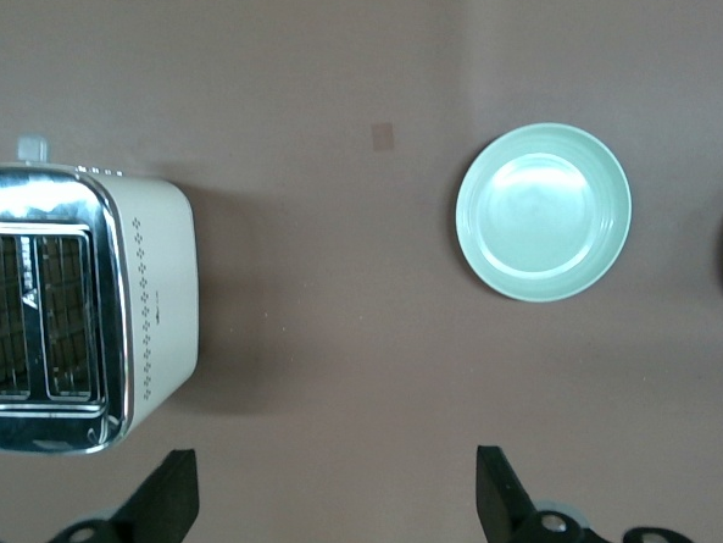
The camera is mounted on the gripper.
Compute the norm of the vector from the spot at pixel (373, 227) to the spot at pixel (466, 521). Report lengths in inches. Use a full sentence. -> Measured in 3D, the distance from the spot at pixel (373, 227) to the spot at pixel (466, 521) is 16 inches.
Could you tell me how far apart the spot at pixel (209, 376) and the spot at pixel (587, 240) really are (inches)? Use a full sentence. -> The Euclidean distance from the spot at pixel (209, 376) to the spot at pixel (587, 240) measures 19 inches.
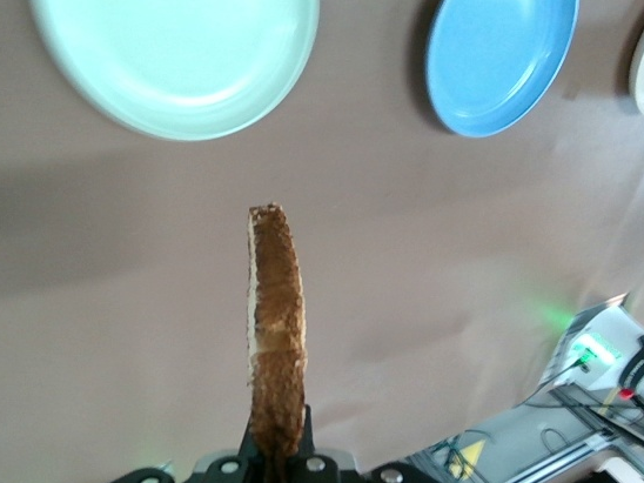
Compute the norm of the vector from the blue plate at (502, 48) to the light brown bread slice at (275, 326). Report lengths in inches. Use a full sentence. -> Measured in 3D, the distance from the blue plate at (502, 48) to the light brown bread slice at (275, 326) is 19 inches.
Could you tell me how far apart the mint-green plate at (173, 42) and the spot at pixel (457, 290) really are (inches)? Use a full sentence. -> The Euclidean distance from the mint-green plate at (173, 42) to the spot at pixel (457, 290) measures 21 inches.
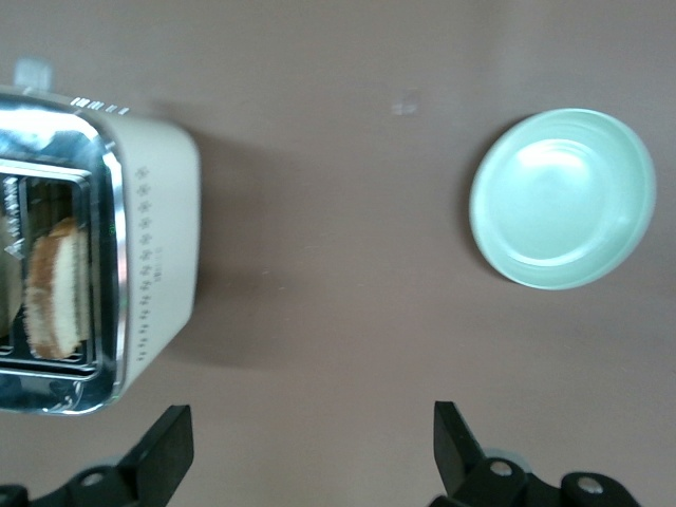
Compute the norm of the vector from the spot at pixel (444, 267) to the light brown bread slice at (55, 287). Report lengths in inches. Use a full sentence. -> Measured in 3D, the distance from the spot at pixel (444, 267) to the light brown bread slice at (55, 287) is 15 inches.
Could you tell me how far apart the spot at pixel (409, 265) and the spot at pixel (47, 386) really are (inches)? Use a full sentence. -> The Euclidean distance from the spot at pixel (409, 265) to the spot at pixel (47, 386) measures 14 inches.
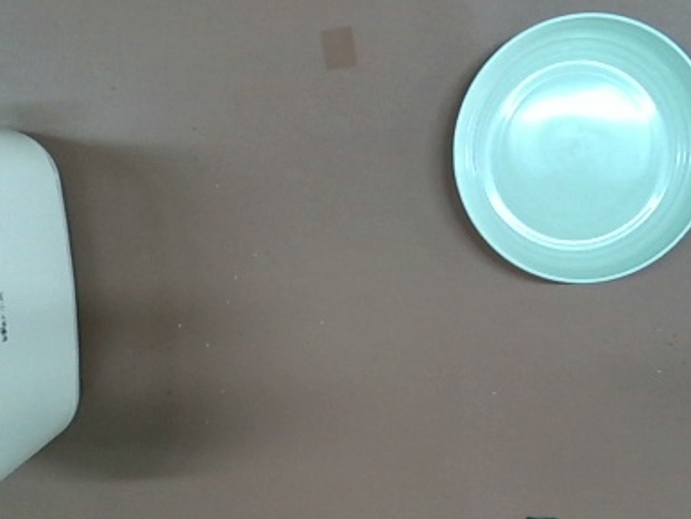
Compute the norm of the vector from the spot at pixel (280, 131) to the spot at pixel (224, 374). Report lengths in inches. Use a full sentence. -> Measured in 3D, the distance from the spot at pixel (280, 131) to the spot at pixel (224, 374) is 8 inches.
Could you tell me how far apart the spot at pixel (172, 206) and the spot at pixel (516, 229) really are (inches)? Use a full sentence. -> The Euclidean distance from the spot at pixel (172, 206) to the spot at pixel (516, 229) measures 11 inches.
